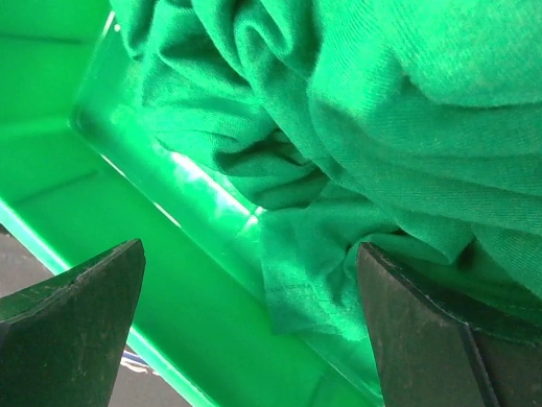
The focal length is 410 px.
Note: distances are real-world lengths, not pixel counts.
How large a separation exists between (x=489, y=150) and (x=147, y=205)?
6.56 inches

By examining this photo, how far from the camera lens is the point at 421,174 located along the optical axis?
0.094 metres

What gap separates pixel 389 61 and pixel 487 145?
23 mm

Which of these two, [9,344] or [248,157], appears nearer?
[9,344]

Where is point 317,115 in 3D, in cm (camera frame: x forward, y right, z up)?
(10.4, 1.2, 2.2)

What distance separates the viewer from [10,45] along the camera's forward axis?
0.154 metres

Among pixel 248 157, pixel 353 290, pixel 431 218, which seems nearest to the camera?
pixel 431 218

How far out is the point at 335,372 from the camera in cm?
19.8

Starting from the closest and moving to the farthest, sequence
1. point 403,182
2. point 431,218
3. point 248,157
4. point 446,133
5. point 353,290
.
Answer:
point 446,133
point 403,182
point 431,218
point 248,157
point 353,290

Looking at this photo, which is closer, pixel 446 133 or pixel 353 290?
pixel 446 133

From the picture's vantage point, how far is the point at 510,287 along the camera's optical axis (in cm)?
12.3

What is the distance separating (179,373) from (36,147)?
122mm

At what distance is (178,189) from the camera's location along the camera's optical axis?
200mm

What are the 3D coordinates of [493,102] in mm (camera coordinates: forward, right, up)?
(61, 33, 15)

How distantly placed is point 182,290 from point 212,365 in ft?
0.115

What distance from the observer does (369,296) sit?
13.7 cm

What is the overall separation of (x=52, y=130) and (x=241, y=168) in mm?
116

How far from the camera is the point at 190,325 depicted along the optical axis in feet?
0.559

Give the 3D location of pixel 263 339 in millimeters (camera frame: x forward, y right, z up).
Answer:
(186, -3, -62)

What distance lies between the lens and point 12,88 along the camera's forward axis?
168mm

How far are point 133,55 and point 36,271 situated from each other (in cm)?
17.8

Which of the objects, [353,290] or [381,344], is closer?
[381,344]

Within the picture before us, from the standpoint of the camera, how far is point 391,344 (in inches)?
4.38
